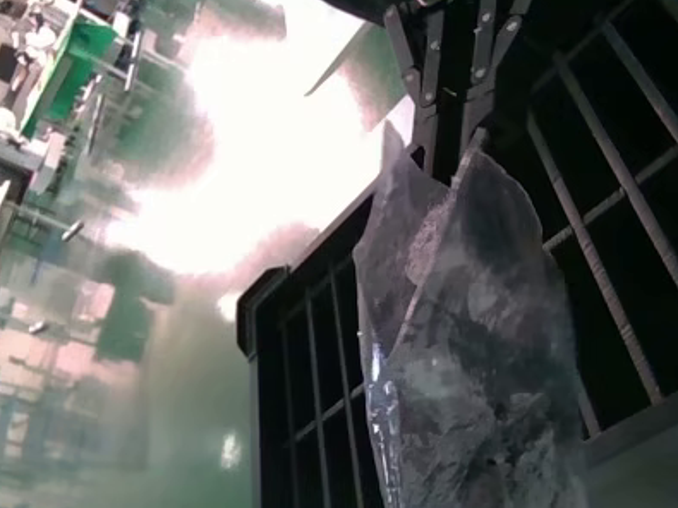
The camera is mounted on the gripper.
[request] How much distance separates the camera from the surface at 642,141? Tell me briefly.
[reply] 43.1 centimetres or so.
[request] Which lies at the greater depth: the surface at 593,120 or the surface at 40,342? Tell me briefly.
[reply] It's the surface at 40,342.
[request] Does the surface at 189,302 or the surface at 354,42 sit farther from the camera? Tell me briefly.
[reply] That's the surface at 189,302.
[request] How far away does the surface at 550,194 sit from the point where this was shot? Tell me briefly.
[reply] Depth: 47.8 centimetres.
